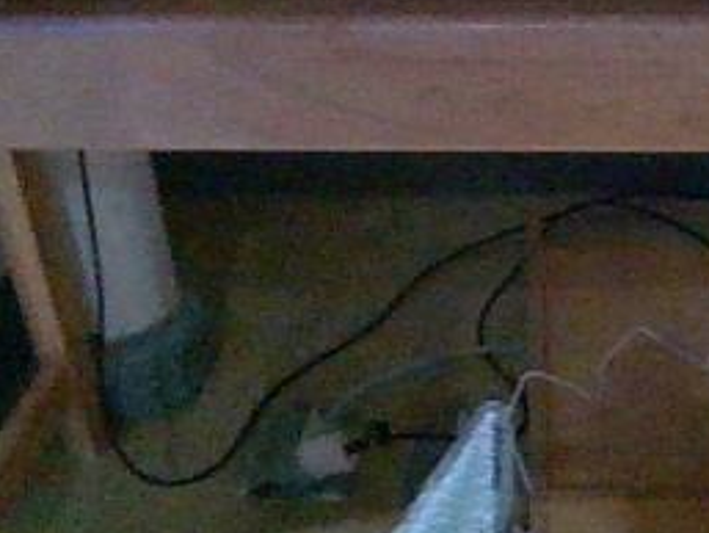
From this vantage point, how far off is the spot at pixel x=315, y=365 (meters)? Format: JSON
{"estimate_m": 1.36}

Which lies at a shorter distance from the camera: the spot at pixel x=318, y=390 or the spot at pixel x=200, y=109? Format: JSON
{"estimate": "spot at pixel x=200, y=109"}

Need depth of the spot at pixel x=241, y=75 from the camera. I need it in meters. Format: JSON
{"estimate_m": 0.36}

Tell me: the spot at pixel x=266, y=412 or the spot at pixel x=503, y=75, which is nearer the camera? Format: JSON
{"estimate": "spot at pixel x=503, y=75"}

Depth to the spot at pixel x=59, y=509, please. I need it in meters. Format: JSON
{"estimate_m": 1.20}

